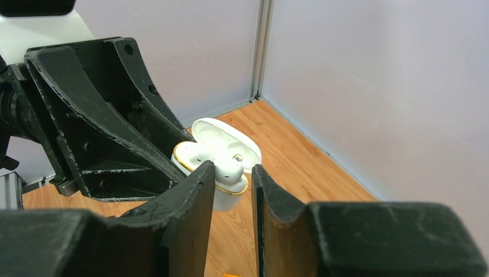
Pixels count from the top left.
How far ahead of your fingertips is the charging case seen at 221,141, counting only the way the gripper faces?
approx. 2.2 centimetres
